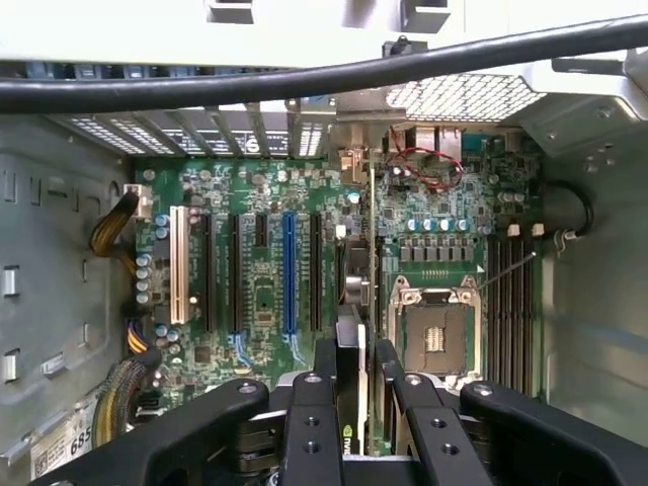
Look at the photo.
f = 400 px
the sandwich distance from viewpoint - sandwich not found
